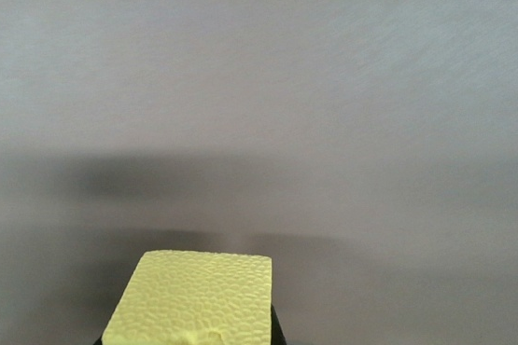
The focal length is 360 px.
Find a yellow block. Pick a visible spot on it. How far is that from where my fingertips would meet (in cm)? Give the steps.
Where the fingertips would meet: at (197, 321), depth ≈ 16.4 cm
Yellow block: at (187, 338), depth ≈ 11.9 cm
Ahead = object depth - fingertip depth = 11.9 - 16.4 = -4.5 cm
Right of the fingertips ≈ -0.1 cm
Down from the fingertips ≈ -1.1 cm
Total distance = √(ahead² + right² + down²) = √((-4.5)² + (-0.1)² + (-1.1)²) = 4.6 cm
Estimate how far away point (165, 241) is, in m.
0.249
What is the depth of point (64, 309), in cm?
27.7
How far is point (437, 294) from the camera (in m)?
0.228
